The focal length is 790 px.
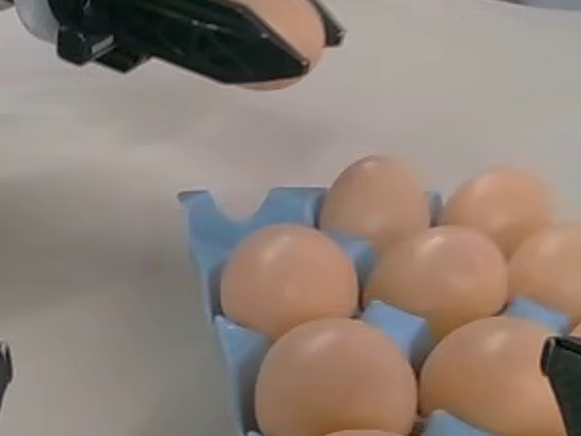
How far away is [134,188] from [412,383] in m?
0.197

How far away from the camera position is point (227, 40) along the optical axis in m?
0.269

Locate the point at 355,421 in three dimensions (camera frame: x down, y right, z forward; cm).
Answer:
(4.9, 1.6, 18.8)

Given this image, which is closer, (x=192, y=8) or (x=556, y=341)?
(x=556, y=341)

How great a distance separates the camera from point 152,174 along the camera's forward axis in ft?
1.243

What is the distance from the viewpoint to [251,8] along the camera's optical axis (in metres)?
0.271

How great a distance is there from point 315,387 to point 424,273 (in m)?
0.070

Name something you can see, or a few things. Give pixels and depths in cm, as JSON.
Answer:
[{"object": "carton", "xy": [211, 253], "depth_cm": 25.1}, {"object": "held egg", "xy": [287, 12], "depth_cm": 28.4}]

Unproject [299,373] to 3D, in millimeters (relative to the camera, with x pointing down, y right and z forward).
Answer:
(39, 2, 193)

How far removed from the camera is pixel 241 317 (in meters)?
0.228

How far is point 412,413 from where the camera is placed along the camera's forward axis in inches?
7.95

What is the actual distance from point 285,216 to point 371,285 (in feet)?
0.143

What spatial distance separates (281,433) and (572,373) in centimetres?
10.6

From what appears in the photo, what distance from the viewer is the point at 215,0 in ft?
0.878

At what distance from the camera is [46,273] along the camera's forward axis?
0.291m

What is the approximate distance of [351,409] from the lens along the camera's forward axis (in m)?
0.189

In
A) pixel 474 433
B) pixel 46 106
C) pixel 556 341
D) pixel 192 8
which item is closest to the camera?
pixel 556 341

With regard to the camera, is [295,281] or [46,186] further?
[46,186]
